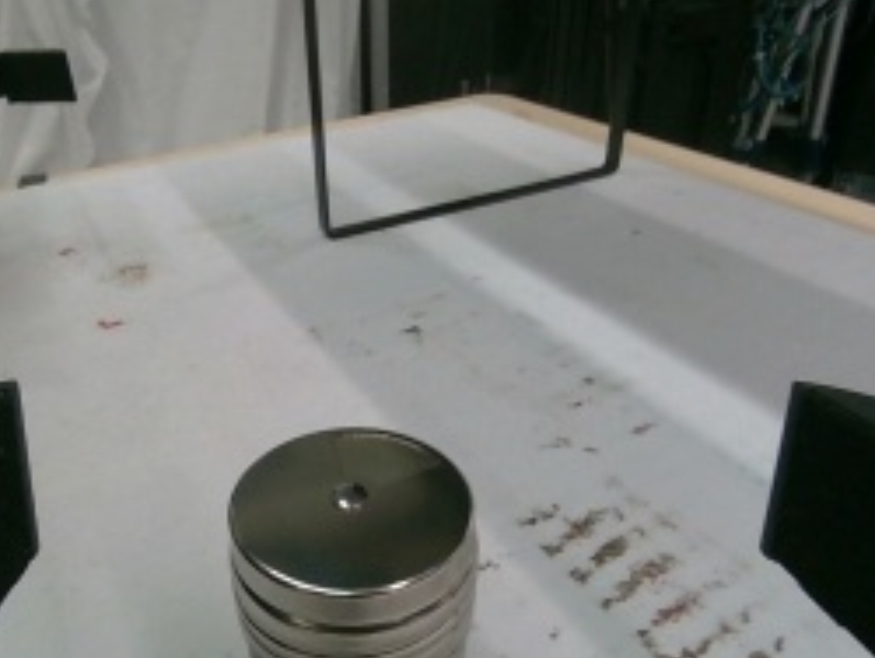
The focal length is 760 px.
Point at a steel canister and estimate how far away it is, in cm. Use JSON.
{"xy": [351, 600], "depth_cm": 10.8}
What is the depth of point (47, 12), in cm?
156.8
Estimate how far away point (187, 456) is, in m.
0.262
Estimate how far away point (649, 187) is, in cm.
45.8
